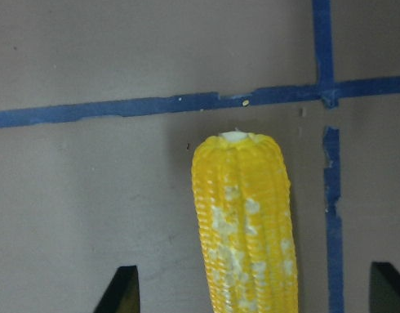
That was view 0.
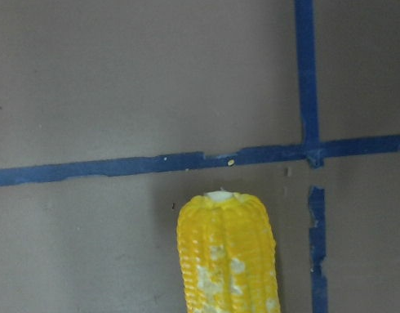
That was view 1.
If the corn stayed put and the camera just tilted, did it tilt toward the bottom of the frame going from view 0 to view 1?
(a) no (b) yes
a
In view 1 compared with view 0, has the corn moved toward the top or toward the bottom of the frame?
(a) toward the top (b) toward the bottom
b
